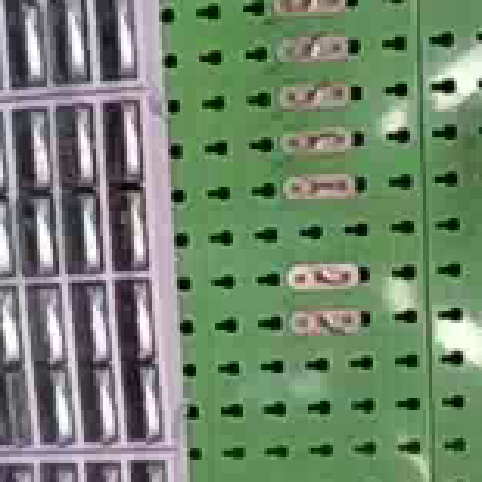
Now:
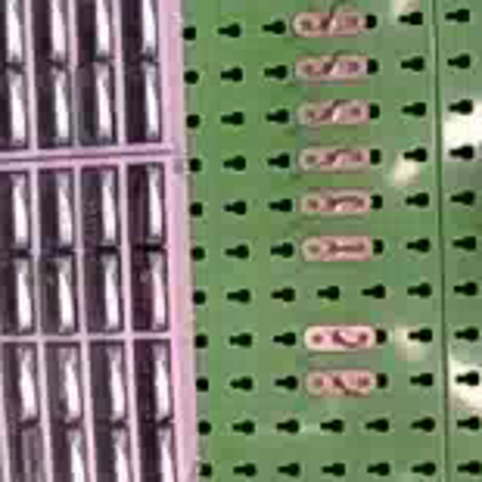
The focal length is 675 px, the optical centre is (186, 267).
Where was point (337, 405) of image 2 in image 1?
[322, 344]
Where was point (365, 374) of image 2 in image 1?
[349, 312]
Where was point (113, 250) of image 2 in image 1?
[91, 190]
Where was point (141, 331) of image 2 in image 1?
[121, 270]
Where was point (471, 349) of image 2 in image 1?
[453, 285]
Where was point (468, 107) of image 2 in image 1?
[449, 39]
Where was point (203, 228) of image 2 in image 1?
[184, 170]
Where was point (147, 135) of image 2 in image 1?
[121, 72]
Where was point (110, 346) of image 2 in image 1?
[90, 287]
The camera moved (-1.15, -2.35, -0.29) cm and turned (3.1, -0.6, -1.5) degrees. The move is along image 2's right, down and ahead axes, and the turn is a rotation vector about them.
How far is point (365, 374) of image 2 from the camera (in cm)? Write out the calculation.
Match in image 1: (349, 312)
Lens distortion: small
With the camera's turn undone = (349, 312) rotated by (-3.1, 0.6, 1.5) degrees = (356, 353)
Shift in y = 353 − 374 = -21 px
Pixels from centre = 353 − 267 = 86 px
Depth = (focal length × move down − pixels from centre × move ahead) ÷ shift = (675 × (-2.35) − 86 × (-0.29)) ÷ (-21) = (-1586.25 − (-24.94)) ÷ (-21) = -1561.31 ÷ (-21) = 74.3 cm
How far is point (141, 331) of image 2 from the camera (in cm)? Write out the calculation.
Match in image 1: (121, 270)
Lens distortion: small
With the camera's turn undone = (121, 270) rotated by (-3.1, 0.6, 1.5) degrees = (127, 305)
Shift in y = 305 − 331 = -26 px
Pixels from centre = 305 − 267 = 38 px
Depth = (focal length × move down − pixels from centre × move ahead) ÷ shift = (675 × (-2.35) − 38 × (-0.29)) ÷ (-26) = (-1586.25 − (-11.02)) ÷ (-26) = -1575.23 ÷ (-26) = 60.6 cm
